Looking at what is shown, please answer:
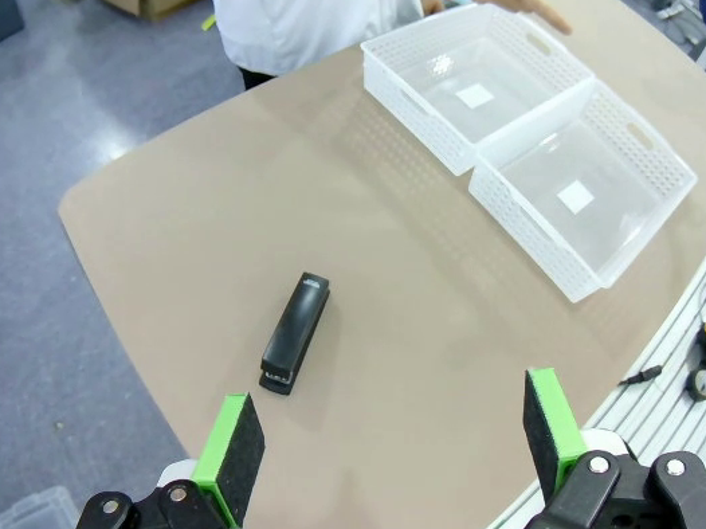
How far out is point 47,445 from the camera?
3.896ft

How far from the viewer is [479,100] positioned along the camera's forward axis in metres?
0.672

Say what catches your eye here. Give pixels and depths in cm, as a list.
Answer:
- baskets [581, 191]: 61.7 cm
- stapler [295, 332]: 44.4 cm

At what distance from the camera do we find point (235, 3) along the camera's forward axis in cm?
68.7

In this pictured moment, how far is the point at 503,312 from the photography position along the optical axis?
1.731ft

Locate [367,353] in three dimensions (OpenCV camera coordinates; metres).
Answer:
(0.015, 0.091, 0.492)

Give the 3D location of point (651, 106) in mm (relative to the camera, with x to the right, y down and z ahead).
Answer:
(540, -281, 731)

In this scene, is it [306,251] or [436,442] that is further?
[306,251]

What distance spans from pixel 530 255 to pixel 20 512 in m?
1.501

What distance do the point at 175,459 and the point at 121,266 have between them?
3.081ft

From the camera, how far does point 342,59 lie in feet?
2.242

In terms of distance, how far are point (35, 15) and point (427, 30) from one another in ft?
8.686

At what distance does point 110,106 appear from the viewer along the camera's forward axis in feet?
5.893

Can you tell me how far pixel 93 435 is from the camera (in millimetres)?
1226

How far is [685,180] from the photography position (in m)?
0.578

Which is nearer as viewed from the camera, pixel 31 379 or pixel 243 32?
pixel 243 32

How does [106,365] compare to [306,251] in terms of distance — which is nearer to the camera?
[306,251]

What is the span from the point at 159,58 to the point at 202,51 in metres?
0.202
